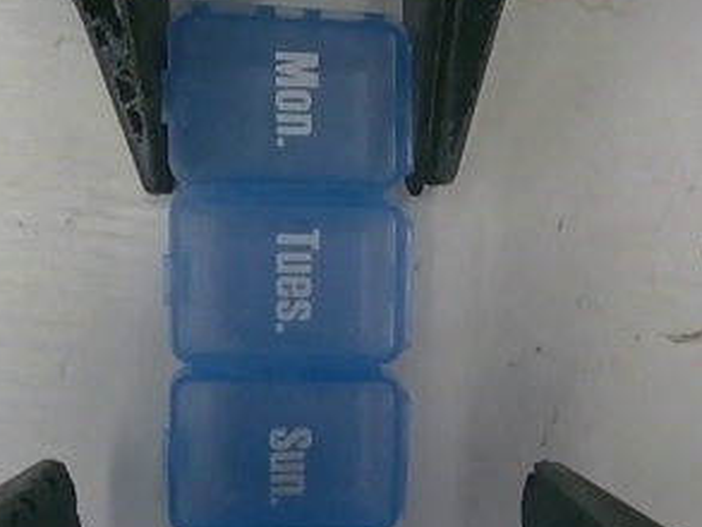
| the surface at (288, 487) / the surface at (432, 415) distance | 3.8 cm |
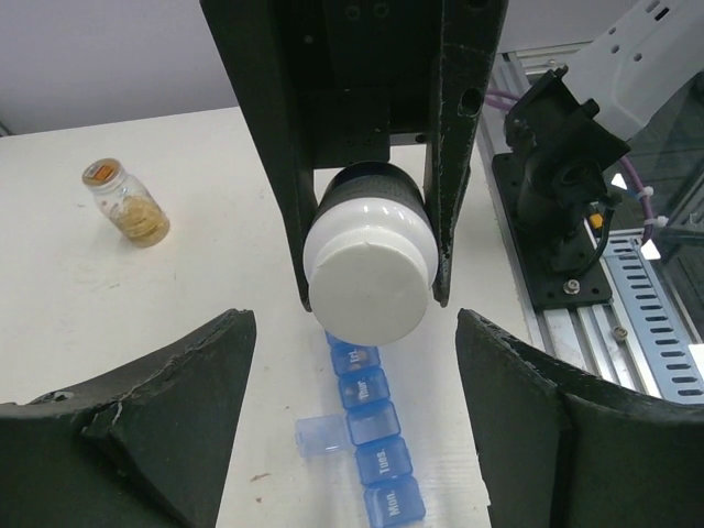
| the surface at (134, 223) / the surface at (143, 213) distance | 1.4 cm |
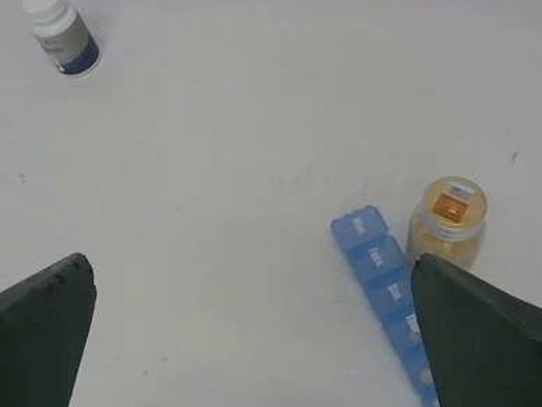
| the surface at (228, 393) / the surface at (305, 265) distance | 11.5 cm |
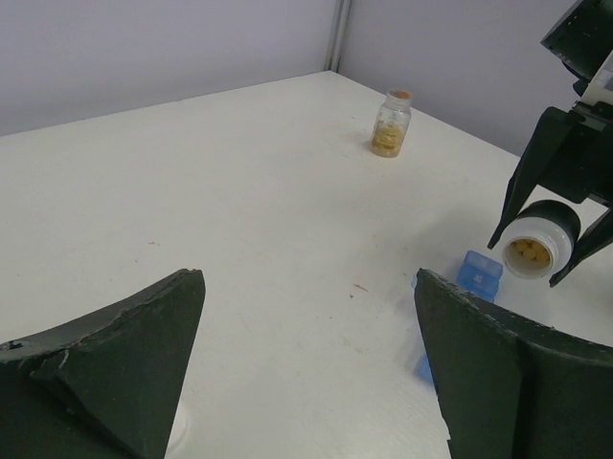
| the surface at (308, 339) / the surface at (171, 144) distance | 35.9 cm |
